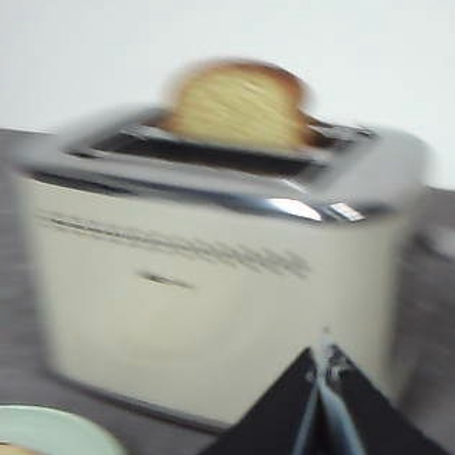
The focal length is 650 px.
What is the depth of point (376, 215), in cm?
33.8
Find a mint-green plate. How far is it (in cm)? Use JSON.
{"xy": [75, 442], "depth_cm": 39.9}
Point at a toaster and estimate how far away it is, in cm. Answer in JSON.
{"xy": [193, 262], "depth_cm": 36.1}
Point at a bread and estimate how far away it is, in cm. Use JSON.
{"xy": [245, 104], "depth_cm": 41.2}
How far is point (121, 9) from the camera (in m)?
0.843
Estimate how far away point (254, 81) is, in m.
0.406
